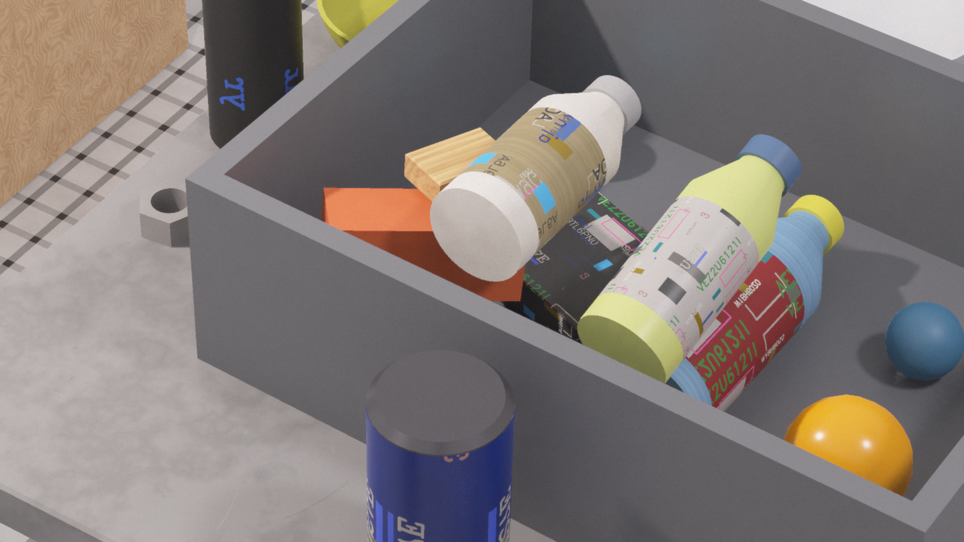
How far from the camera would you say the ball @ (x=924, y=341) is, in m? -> 1.40 m
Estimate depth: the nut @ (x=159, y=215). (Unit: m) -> 1.49 m
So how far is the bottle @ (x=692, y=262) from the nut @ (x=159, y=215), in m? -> 0.32 m
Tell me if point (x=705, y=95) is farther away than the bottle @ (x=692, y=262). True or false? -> True
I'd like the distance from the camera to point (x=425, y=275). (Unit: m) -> 1.30 m
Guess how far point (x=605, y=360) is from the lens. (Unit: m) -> 1.26 m
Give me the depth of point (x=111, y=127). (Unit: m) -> 3.05 m
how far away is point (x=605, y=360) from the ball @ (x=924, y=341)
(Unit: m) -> 0.21 m
